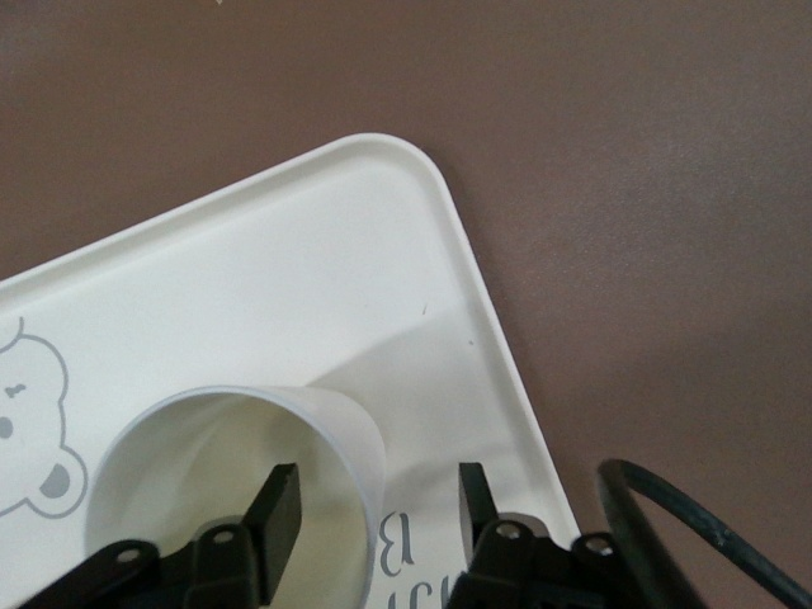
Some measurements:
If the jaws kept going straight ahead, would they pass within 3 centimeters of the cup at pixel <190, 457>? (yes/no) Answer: no
